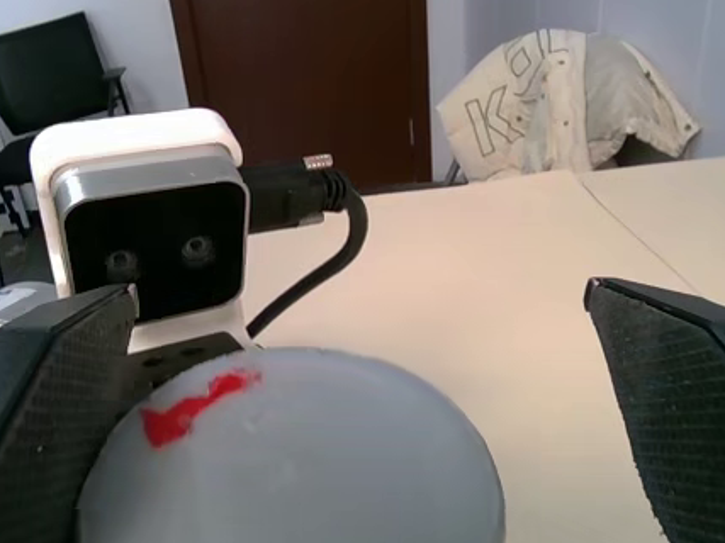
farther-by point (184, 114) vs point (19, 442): 97 mm
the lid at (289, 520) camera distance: 70 mm
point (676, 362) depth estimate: 81 mm
